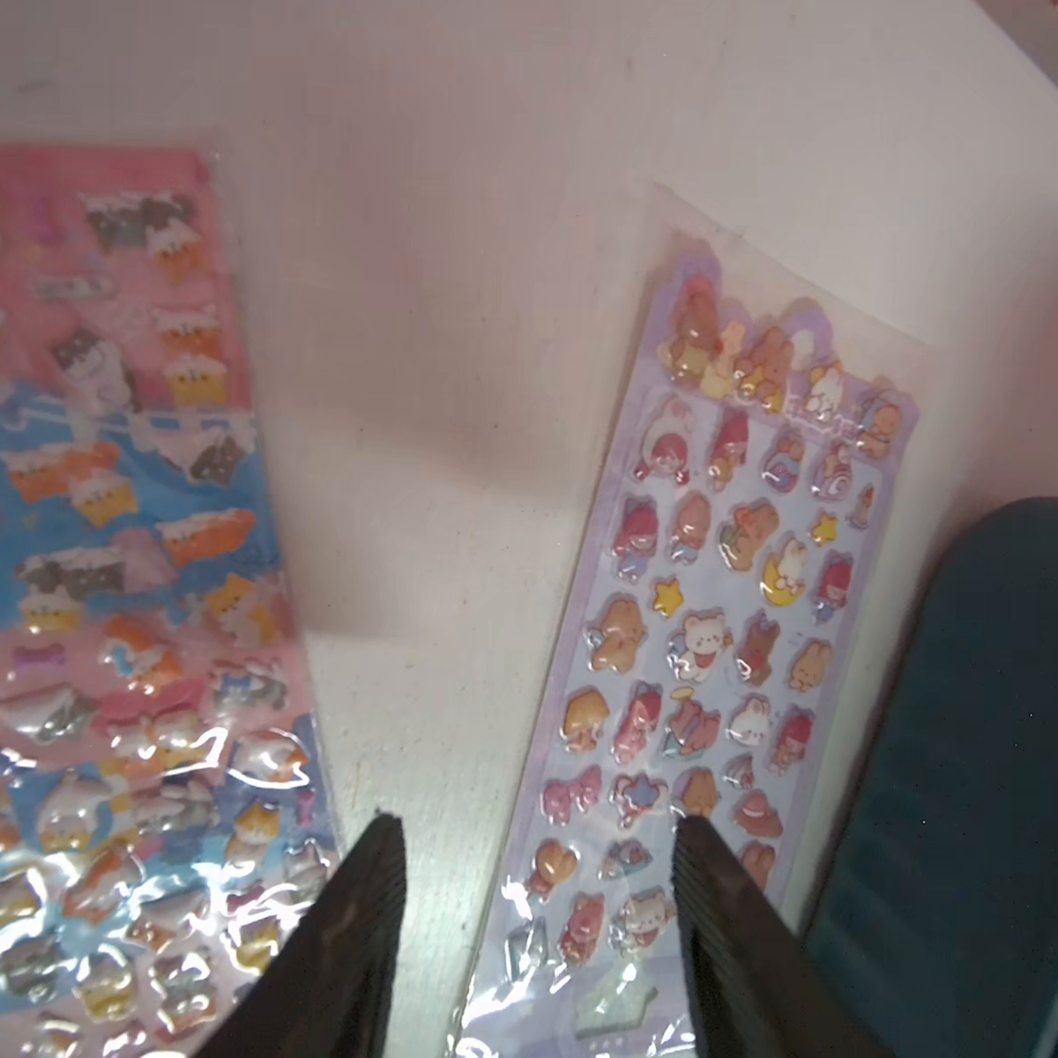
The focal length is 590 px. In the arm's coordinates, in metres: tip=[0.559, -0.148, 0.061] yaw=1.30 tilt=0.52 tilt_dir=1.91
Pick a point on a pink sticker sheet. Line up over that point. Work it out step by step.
Pink sticker sheet: at (741, 504)
Where the gripper would land: (458, 730)
Gap right in the image ≈ 0.076 m
Gap up in the image ≈ 0.043 m
Image right, in the arm's axes = (cos(yaw), sin(yaw)) = (cos(1.30), sin(1.30)) = (0.267, 0.964)
Image up, in the arm's axes = (-sin(yaw), cos(yaw)) = (-0.964, 0.267)
Move = gap right × image right + gap up × image up = 0.076 × (0.267, 0.964) + 0.043 × (-0.964, 0.267) = (-0.021, 0.085) m
Target = tip + move = (0.559, -0.148) + (-0.021, 0.085) = (0.538, -0.063) m
Distance to move = √((-0.021)² + 0.085²) = 0.088 m
Already lined up (within 0.02 m)? 0.088 ≥ 0.02, so no
